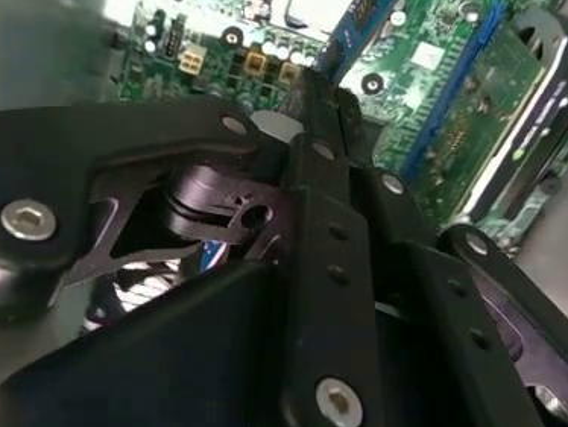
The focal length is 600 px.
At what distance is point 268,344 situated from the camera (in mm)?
78

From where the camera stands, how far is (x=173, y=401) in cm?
6.7

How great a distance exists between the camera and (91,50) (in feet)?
0.880

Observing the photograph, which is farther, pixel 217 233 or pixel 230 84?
pixel 230 84

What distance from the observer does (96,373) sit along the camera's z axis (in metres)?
0.065

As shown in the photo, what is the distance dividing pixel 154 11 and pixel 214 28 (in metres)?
0.031

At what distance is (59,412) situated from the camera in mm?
60

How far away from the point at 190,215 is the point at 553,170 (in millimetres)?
274

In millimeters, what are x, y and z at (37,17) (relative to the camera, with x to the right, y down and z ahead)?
(-77, -61, 180)

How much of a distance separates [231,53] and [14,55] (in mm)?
142

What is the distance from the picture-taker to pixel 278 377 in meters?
0.069

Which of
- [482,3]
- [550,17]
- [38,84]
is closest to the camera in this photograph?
[38,84]

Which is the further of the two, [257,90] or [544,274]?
[544,274]

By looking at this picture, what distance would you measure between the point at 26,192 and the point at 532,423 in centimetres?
7.1

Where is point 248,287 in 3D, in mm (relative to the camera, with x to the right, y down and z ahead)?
(-5, 10, 86)

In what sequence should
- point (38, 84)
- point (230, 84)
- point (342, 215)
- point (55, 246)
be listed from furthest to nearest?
point (230, 84) → point (38, 84) → point (342, 215) → point (55, 246)

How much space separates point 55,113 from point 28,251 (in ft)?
0.100

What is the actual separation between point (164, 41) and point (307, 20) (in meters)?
0.074

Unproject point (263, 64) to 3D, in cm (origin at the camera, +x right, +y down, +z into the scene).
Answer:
(-1.0, -7.5, 29.6)

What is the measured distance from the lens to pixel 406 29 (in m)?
0.288

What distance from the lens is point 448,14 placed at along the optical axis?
0.282 metres

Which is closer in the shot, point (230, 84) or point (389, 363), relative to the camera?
point (389, 363)

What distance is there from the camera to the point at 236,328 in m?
0.079
